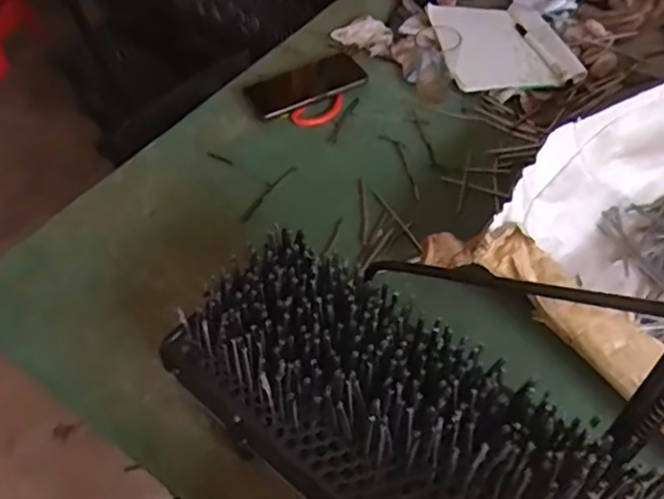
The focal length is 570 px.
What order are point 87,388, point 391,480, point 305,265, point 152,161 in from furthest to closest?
1. point 152,161
2. point 87,388
3. point 305,265
4. point 391,480

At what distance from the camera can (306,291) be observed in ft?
1.416

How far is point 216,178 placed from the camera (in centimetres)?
70.7

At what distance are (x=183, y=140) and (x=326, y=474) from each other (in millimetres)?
487

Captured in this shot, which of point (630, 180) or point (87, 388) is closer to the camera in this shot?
point (87, 388)

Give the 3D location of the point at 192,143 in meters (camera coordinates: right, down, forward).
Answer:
(-0.175, -0.134, 0.724)

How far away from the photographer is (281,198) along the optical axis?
0.674m

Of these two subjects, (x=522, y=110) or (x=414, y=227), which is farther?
(x=522, y=110)

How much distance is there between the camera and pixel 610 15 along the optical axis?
89.3 cm

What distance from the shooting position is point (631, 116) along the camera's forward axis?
65.4 cm

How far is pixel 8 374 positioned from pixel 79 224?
3.368 feet

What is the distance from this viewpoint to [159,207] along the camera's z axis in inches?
27.05

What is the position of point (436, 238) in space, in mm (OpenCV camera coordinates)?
(102, -11, 564)

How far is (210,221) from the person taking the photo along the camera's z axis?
2.194 ft

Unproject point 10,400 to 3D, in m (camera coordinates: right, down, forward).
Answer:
(-0.802, 0.376, 1.435)

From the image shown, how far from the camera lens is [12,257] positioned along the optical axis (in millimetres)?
647

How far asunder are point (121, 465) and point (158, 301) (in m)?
0.668

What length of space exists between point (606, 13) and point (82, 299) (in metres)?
0.857

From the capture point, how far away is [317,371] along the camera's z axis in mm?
386

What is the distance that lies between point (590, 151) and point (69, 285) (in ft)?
1.950

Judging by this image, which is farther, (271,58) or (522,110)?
(271,58)

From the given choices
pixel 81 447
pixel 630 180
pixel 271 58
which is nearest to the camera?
pixel 630 180

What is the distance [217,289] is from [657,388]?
0.302 metres
